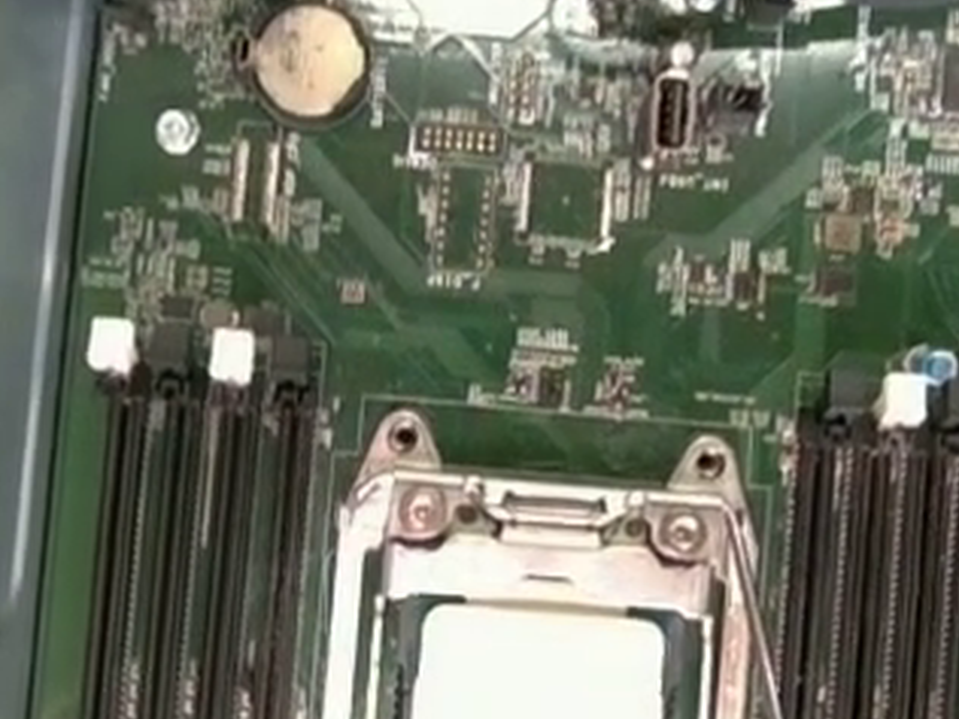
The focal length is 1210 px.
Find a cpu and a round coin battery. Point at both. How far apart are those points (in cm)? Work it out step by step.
Cpu: at (535, 702), depth ~ 20.9 cm
Round coin battery: at (317, 53), depth ~ 21.7 cm
Difference across the image ~ 12.1 cm
Depth difference = 21.7 - 20.9 = 0.8 cm
Straight-line distance = sqrt(difference across the image**2 + depth difference**2) = sqrt(12.1**2 + 0.8**2) = 12.1 cm
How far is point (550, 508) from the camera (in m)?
0.21
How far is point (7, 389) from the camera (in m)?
0.20
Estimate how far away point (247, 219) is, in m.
0.22
